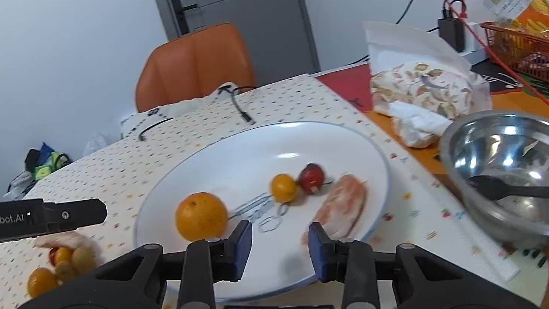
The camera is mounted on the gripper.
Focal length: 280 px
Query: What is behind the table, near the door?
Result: It is a brown chair.
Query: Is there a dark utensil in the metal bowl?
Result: Yes, there is.
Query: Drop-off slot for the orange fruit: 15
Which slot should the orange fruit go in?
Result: Slot 15
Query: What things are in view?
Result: Plate, orange fruit, small tomatoes, metal bowl, paper bag, chair, cables
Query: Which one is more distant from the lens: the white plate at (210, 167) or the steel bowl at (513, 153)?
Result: I'd go with the white plate.
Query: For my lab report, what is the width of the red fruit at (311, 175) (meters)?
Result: About 0.024 m, judging by the image.
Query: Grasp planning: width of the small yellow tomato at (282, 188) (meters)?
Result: 0.024 m or so.
